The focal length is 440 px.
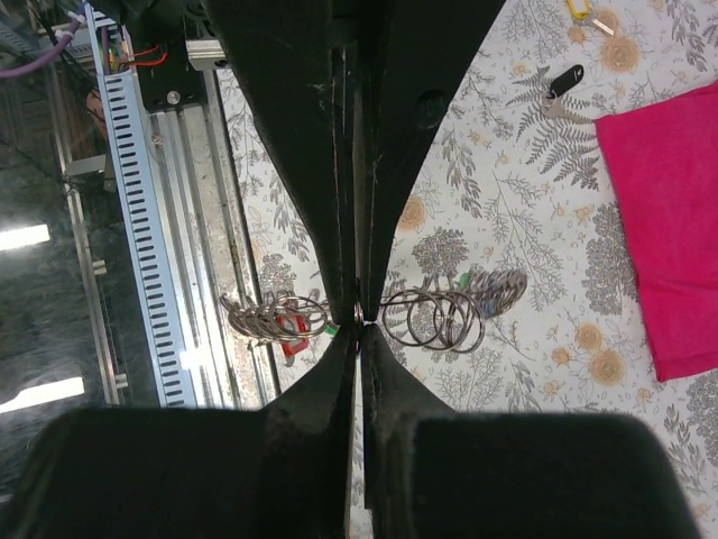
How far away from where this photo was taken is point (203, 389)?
0.489 meters

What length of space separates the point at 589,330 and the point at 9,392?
2.156ft

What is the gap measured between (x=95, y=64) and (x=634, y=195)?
24.90 inches

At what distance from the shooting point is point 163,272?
492 mm

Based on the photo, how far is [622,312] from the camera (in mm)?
500

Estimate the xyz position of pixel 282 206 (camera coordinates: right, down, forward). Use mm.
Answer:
(-91, -77, 497)

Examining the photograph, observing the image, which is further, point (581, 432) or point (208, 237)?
point (208, 237)

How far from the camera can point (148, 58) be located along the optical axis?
1.599 ft

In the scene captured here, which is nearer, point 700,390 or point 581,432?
point 581,432

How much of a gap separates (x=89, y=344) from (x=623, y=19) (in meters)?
0.721

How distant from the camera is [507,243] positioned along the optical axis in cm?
50.0

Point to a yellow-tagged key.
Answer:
[578, 9]

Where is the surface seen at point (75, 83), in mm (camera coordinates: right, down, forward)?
(-332, -220, 501)

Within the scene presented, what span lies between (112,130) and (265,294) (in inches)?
10.05

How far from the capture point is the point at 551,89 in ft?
1.638

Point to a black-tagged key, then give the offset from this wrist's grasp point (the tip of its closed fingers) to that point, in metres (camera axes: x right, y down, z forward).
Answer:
(558, 82), offset (0.224, -0.238, 0.348)

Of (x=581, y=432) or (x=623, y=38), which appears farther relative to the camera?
(x=623, y=38)

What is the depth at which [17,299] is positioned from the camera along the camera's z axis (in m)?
0.487

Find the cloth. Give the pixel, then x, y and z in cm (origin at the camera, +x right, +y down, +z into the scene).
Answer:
[662, 225], at (33.5, -5.5, 48.6)

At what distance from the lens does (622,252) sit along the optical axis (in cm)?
50.2

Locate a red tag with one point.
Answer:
[290,337]
